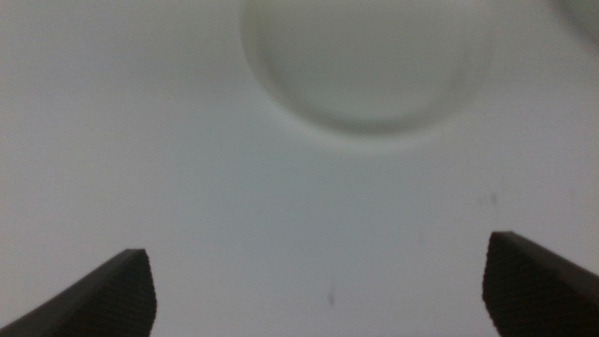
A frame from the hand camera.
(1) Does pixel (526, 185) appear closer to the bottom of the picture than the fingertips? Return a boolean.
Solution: False
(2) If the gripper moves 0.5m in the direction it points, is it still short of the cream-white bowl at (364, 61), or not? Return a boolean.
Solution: False
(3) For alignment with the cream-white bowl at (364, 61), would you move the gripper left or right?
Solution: Right
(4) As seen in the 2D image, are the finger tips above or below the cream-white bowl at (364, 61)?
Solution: Below
